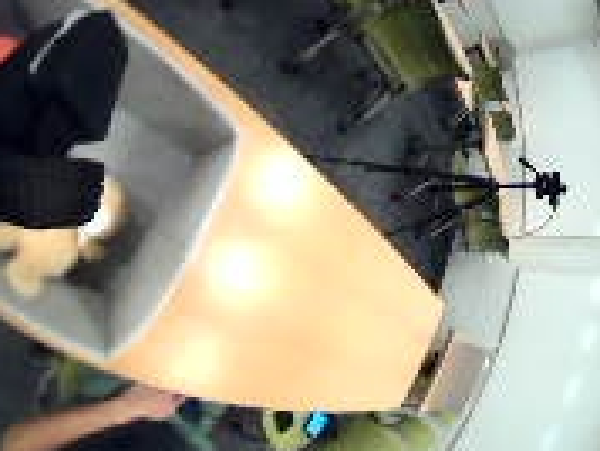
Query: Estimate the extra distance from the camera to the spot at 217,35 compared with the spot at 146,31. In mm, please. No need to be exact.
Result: Approximately 697 millimeters
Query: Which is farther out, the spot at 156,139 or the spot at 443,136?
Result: The spot at 443,136
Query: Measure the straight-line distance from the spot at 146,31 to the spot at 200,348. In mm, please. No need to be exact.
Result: Approximately 465 millimeters
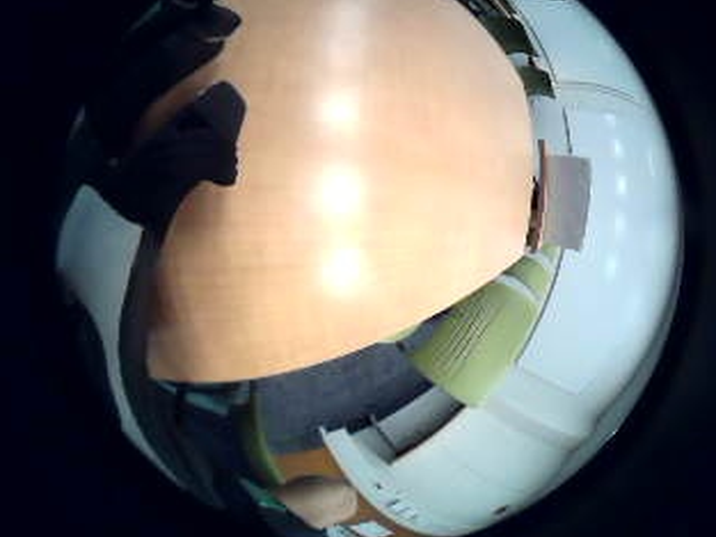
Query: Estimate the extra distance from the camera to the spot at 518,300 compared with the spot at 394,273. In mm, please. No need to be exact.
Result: Approximately 381 millimeters
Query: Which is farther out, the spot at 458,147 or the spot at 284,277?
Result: The spot at 458,147
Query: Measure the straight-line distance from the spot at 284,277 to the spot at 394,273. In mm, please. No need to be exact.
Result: Approximately 60 millimeters
